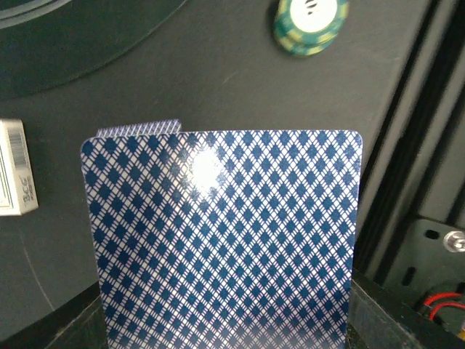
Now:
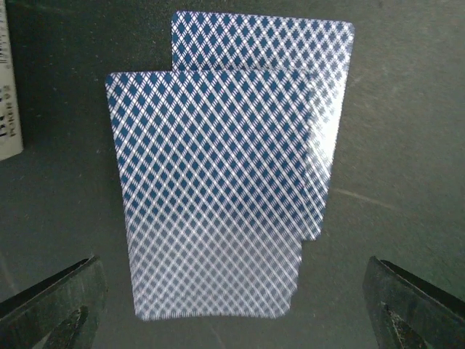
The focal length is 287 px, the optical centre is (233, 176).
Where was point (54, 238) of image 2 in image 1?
[56, 254]
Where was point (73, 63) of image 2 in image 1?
[55, 163]
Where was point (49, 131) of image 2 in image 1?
[48, 197]
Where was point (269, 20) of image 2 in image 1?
[138, 128]
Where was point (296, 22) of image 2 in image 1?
[151, 126]
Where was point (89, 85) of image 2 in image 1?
[63, 172]
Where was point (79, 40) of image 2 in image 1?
[57, 153]
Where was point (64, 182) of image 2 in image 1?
[58, 221]
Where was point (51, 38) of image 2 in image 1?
[45, 154]
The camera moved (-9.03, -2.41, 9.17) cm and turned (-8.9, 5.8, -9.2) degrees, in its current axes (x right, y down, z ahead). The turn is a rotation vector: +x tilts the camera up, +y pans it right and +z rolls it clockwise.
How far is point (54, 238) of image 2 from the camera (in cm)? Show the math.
In image 1: (56, 254)
Lens distortion: small
Without the rotation = (56, 254) rotated by (8.9, -5.8, 9.2) degrees = (11, 179)
Disparity in y = 179 − 238 = -59 px
Pixels from centre = 179 − 176 = 3 px
Depth = (focal length × move down − pixels from centre × move ahead) / disparity = (287 × (-2.41) − 3 × 9.17) / (-59) = (-691.67 − 27.51) / (-59) = -719.18 / (-59) = 12.2 cm
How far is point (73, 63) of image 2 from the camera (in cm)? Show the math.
In image 1: (55, 163)
Lens distortion: small
Without the rotation = (55, 163) rotated by (8.9, -5.8, 9.2) degrees = (15, 81)
Disparity in x = 15 − 73 = -58 px
Pixels from centre = 15 − 233 = -218 px
Depth = (focal length × move right − pixels from centre × move ahead) / disparity = (287 × (-9.03) − (-218) × 9.17) / (-58) = (-2591.61 − (-1999.06)) / (-58) = -592.55 / (-58) = 10.2 cm
